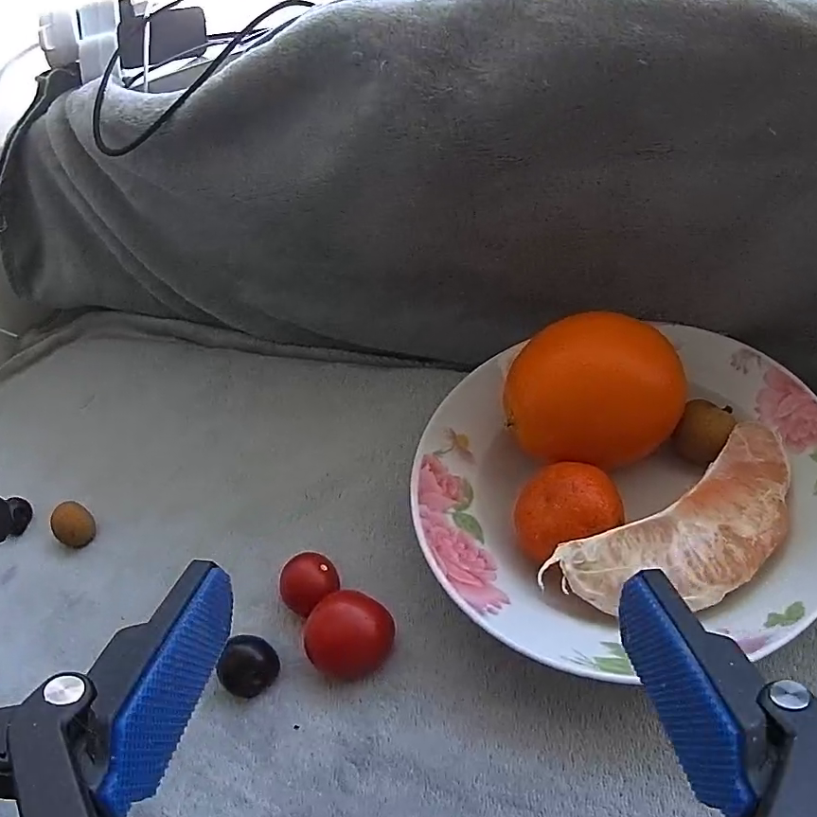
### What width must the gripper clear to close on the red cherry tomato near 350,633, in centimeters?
I'd put it at 3.1 cm.

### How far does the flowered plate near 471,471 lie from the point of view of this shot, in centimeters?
24.0 cm from the camera.

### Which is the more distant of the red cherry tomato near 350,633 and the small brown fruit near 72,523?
The small brown fruit is deeper.

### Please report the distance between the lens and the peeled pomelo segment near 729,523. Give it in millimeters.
Its depth is about 180 mm.

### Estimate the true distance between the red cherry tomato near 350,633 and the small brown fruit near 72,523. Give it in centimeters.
Estimated: 17.9 cm.

